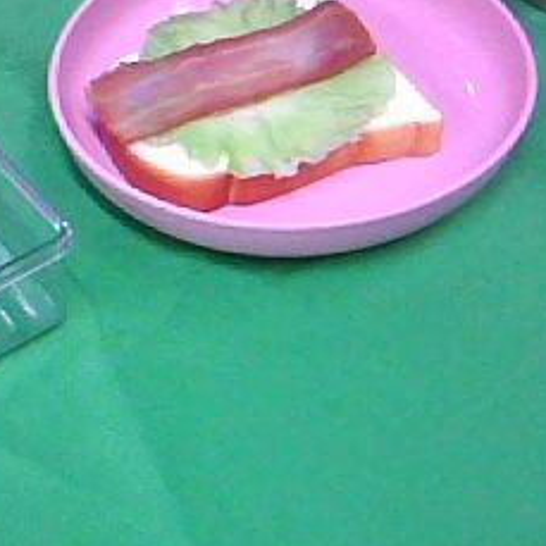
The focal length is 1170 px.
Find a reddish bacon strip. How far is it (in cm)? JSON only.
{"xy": [144, 98], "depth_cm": 51.2}
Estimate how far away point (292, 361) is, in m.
0.452
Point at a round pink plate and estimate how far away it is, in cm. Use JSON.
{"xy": [435, 20], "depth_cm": 55.7}
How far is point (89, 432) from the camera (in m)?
0.436
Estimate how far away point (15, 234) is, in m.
0.481
